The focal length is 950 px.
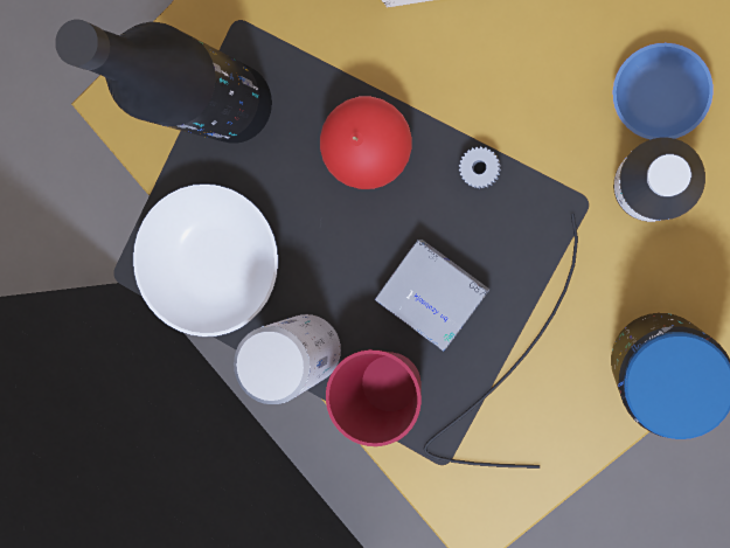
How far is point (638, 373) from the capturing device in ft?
2.320

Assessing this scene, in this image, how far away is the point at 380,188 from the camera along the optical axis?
891 mm

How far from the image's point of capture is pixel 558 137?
85.6 centimetres

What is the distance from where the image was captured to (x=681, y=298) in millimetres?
840

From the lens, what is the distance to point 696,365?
27.49 inches

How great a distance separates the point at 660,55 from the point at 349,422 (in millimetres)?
422

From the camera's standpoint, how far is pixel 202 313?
3.005 feet

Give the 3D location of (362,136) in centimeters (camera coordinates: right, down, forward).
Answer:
(-0.2, -11.8, 81.5)

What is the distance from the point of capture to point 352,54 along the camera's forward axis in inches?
35.10

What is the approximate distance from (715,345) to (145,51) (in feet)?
1.555

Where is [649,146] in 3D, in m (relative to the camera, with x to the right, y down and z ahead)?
(0.220, -0.098, 0.728)

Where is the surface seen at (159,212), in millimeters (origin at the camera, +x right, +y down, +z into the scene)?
(-194, -58, 901)

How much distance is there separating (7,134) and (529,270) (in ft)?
3.962

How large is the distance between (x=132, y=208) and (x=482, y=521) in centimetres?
102.4

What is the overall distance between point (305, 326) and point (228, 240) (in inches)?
5.47

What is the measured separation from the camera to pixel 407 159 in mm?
843

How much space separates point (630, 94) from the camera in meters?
0.836
